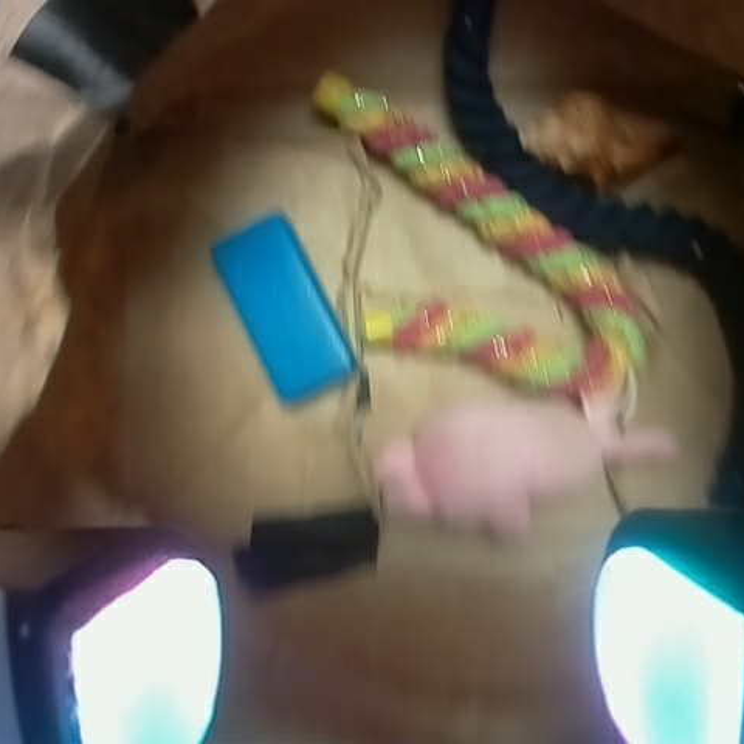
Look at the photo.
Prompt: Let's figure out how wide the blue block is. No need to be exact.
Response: ~30 mm

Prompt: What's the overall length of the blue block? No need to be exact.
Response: ~65 mm

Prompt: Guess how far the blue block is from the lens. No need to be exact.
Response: ~181 mm

